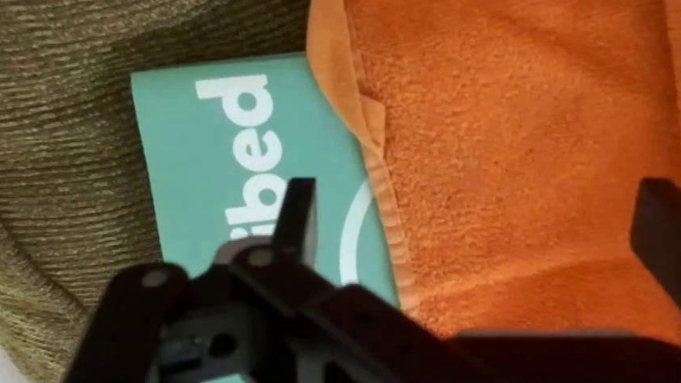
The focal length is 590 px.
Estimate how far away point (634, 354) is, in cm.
9.1
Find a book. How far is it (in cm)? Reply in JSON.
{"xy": [186, 161], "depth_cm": 21.5}
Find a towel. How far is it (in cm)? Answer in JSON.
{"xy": [524, 81], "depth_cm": 21.2}
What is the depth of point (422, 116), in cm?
21.4
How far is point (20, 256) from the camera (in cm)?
23.5
